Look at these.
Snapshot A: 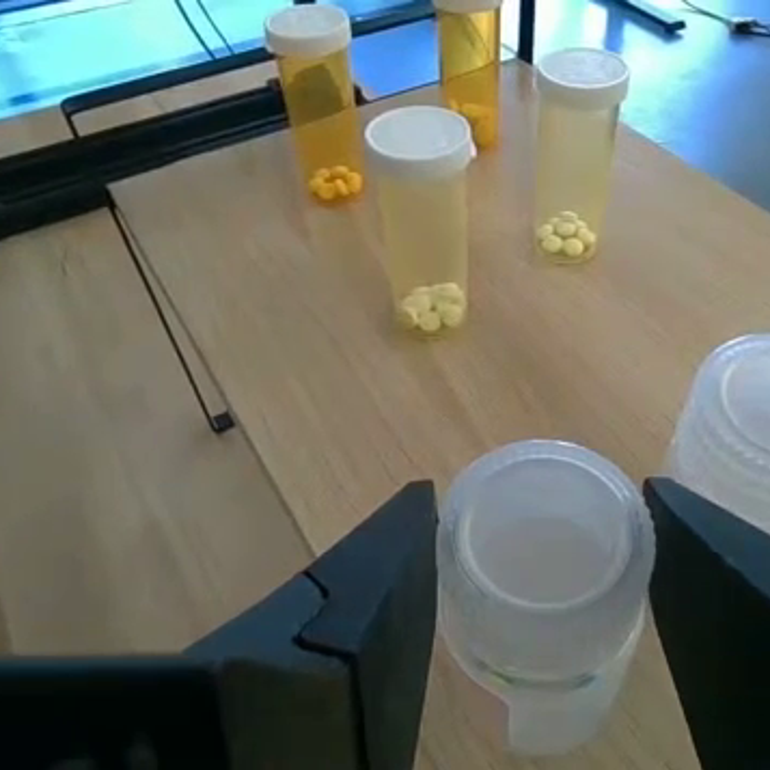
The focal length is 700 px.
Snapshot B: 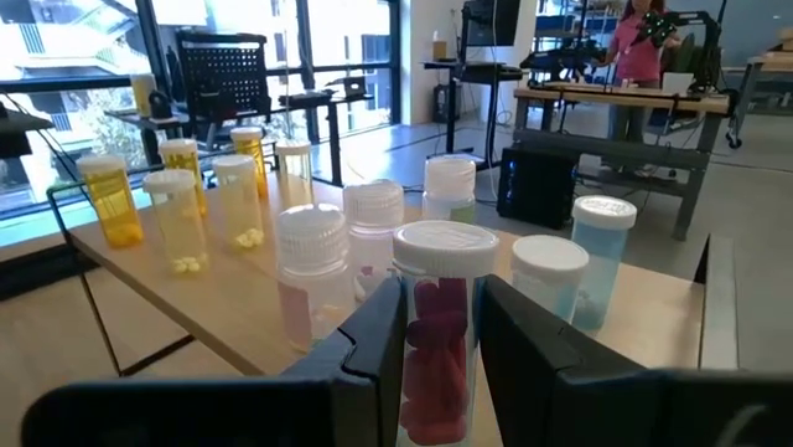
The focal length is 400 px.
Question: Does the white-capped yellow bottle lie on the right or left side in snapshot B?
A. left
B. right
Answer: A. left

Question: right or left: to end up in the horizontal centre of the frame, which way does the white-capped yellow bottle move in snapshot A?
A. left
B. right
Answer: A. left

